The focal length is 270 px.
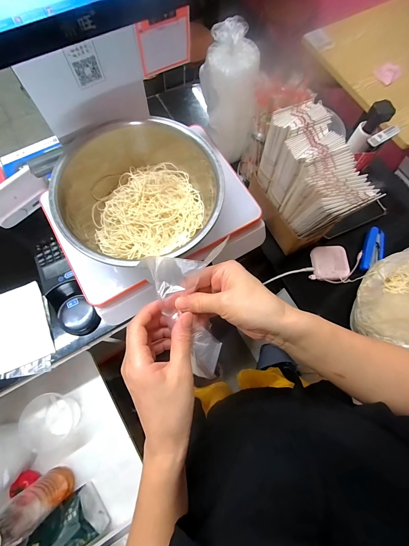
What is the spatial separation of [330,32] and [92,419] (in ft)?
4.862

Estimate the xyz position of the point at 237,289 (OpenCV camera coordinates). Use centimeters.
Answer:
(3.4, 1.7, 28.1)

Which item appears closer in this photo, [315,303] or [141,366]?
[141,366]

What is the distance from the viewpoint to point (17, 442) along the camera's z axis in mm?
538

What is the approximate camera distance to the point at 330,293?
580 millimetres

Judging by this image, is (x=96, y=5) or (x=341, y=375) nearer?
(x=341, y=375)

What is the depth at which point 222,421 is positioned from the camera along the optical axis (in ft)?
1.300

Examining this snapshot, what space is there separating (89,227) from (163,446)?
38.2 centimetres

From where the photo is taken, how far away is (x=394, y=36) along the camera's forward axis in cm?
100.8

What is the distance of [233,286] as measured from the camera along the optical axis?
28.5 cm

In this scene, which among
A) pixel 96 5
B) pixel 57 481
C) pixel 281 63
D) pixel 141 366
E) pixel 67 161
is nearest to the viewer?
pixel 141 366

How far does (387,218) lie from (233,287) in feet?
4.749

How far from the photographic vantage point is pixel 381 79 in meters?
0.994

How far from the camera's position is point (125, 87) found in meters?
0.498

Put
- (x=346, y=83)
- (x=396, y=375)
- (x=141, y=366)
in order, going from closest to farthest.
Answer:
(x=141, y=366) → (x=396, y=375) → (x=346, y=83)

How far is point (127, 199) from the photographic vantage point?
47.0 cm

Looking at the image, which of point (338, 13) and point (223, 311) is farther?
point (338, 13)

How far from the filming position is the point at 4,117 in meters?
1.716

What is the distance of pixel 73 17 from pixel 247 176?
41.8 cm

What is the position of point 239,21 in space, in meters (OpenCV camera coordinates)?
(0.055, -0.400, 0.430)

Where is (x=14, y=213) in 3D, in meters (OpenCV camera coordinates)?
(-0.392, -0.122, 0.557)

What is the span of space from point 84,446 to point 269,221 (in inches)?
25.37

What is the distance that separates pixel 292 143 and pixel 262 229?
166mm
